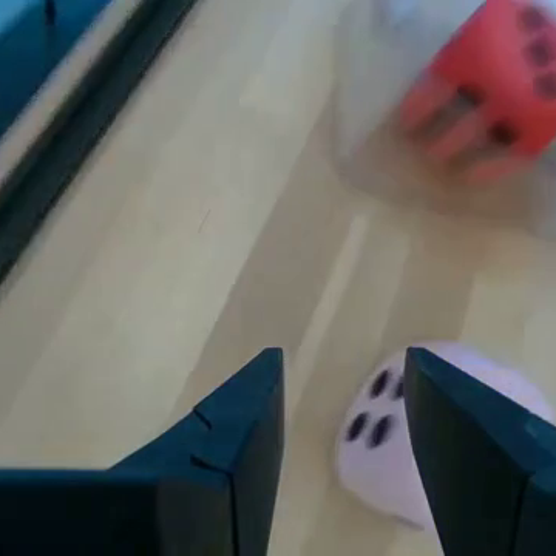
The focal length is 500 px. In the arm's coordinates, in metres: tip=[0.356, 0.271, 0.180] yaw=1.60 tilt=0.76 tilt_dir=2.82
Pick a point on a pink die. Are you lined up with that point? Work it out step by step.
Pink die: pixel (379, 465)
Where the gripper would land if lowered vertically: (213, 429)
Offset right in the image ≈ 0.072 m
Offset up in the image ≈ -0.018 m
Image right, in the arm's axes = (cos(yaw), sin(yaw)) = (cos(1.60), sin(1.60)) = (-0.029, 1.000)
Image up, in the arm's axes = (-sin(yaw), cos(yaw)) = (-1.000, -0.029)
Move = offset right * image right + offset up * image up = 0.072 * (-0.029, 1.000) + (-0.018) * (-1.000, -0.029) = (0.016, 0.073) m
New position = tip + move = (0.356, 0.271) + (0.016, 0.073) = (0.372, 0.344) m
Length of the move = sqrt(0.016^2 + 0.073^2) = 0.075 m
Lined up (within 0.02 m)? 0.075 >= 0.02, so no
